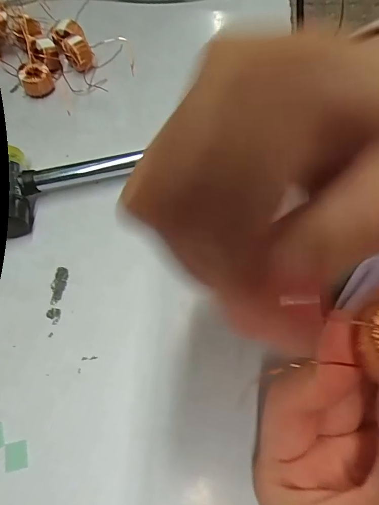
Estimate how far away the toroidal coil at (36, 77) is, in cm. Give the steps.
Opposite edges: (18, 79), (53, 79)
Physical size ~ 2.7 cm
Size in the image = 53 - 18 = 35 px
Focal length ~ 370 px
Depth = focal length * physical size / size in the image = 370 * 2.7 / 35 = 28.5 cm
